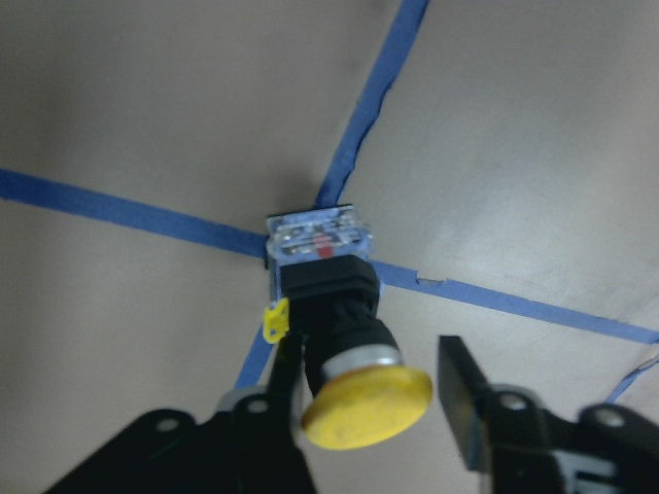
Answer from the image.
viewer distance to the button at pixel (x=330, y=310) ... 5.9 inches
the surface at (x=336, y=301) depth ... 5.9 inches
the surface at (x=512, y=477) depth ... 3.1 inches
d(the surface at (x=512, y=477), the button at pixel (x=330, y=310)) ... 3.1 inches
the surface at (x=150, y=157) range from camera ... 6.2 inches
far object the surface at (x=513, y=239) vs the surface at (x=170, y=316) ... the surface at (x=513, y=239)
the surface at (x=114, y=75) distance from lens ... 5.6 inches
the surface at (x=466, y=186) z-depth ... 7.8 inches
